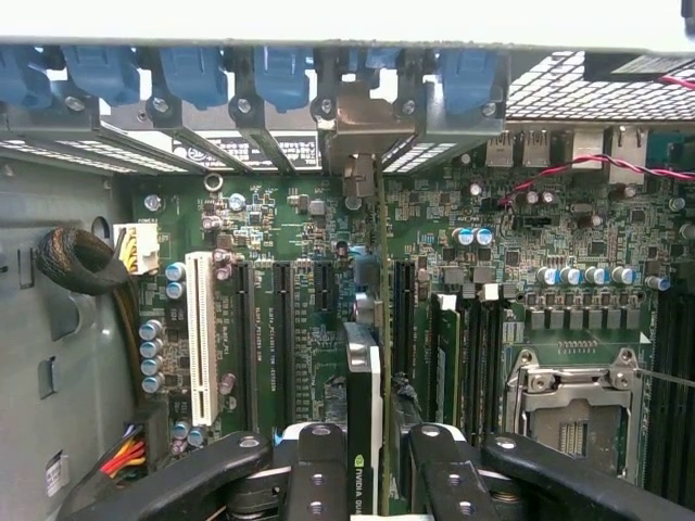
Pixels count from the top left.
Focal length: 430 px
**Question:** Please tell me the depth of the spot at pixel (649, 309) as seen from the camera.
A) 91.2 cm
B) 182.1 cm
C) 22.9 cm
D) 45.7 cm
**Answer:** C

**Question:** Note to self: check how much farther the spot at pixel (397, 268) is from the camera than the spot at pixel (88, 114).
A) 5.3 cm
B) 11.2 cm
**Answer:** B

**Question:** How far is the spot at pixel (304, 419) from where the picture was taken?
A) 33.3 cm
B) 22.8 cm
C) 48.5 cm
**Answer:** B

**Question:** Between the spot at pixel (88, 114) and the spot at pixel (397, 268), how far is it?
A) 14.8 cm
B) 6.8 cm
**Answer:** A

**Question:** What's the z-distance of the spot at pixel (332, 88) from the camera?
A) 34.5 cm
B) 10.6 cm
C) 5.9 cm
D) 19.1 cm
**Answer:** B

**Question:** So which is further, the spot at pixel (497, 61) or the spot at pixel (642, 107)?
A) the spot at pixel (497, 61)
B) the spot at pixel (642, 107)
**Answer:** B

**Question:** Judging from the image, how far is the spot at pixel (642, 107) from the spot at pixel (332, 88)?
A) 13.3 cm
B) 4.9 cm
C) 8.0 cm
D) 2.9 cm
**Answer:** A

